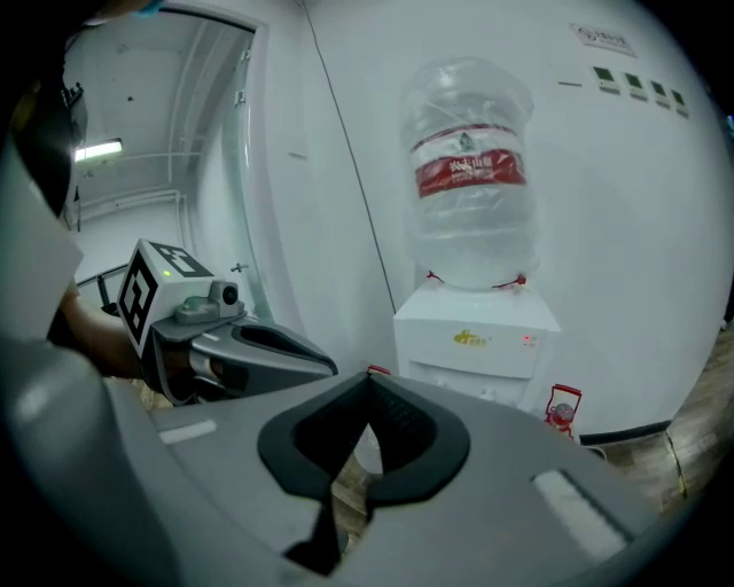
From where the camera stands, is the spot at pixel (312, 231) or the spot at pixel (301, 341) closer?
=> spot at pixel (301, 341)
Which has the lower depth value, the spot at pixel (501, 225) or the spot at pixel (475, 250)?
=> spot at pixel (501, 225)
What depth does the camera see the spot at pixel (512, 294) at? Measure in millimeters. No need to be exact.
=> 284
